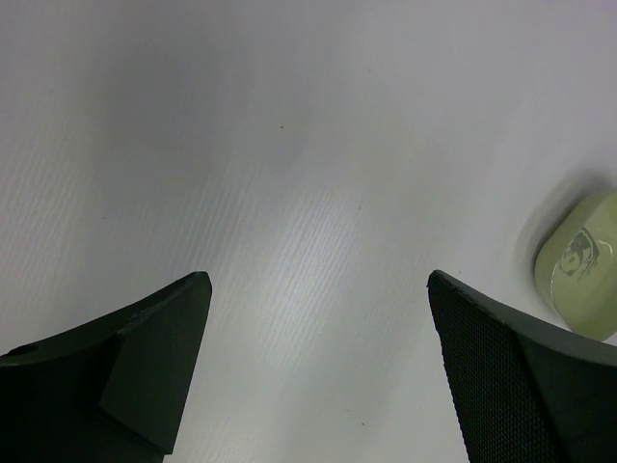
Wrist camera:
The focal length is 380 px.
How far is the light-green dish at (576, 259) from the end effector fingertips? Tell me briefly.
approx 369 millimetres
